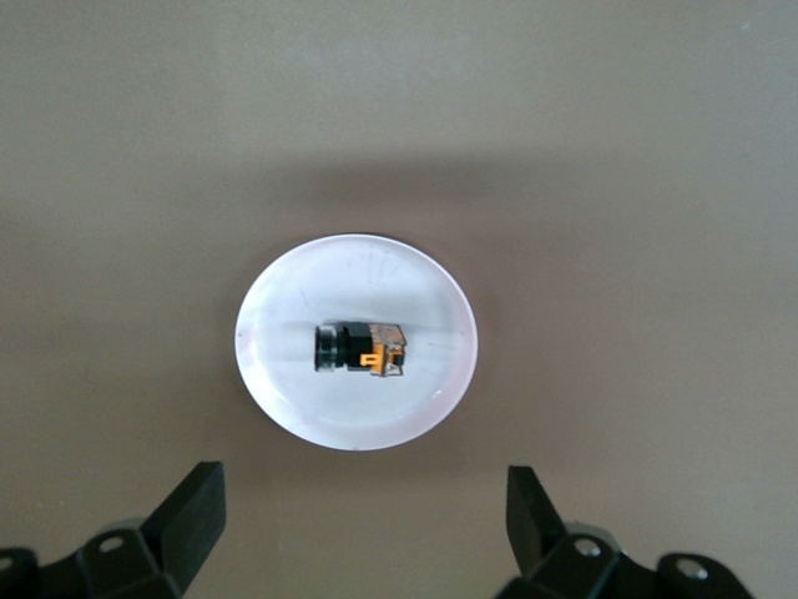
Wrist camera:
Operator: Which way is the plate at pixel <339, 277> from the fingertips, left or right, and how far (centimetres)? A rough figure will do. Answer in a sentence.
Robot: Laterally, the plate at pixel <339, 277> lies away from the gripper tips by 3 centimetres to the left.
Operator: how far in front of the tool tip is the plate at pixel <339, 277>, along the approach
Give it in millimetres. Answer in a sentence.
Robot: Measured along the approach axis, the fingertips are short of the plate at pixel <339, 277> by 212 millimetres.
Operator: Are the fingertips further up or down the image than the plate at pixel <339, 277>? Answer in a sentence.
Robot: In the image, the fingertips appear further down.
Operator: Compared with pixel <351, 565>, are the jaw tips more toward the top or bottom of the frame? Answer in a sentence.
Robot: The jaw tips are nearer the top of the frame than pixel <351, 565>.
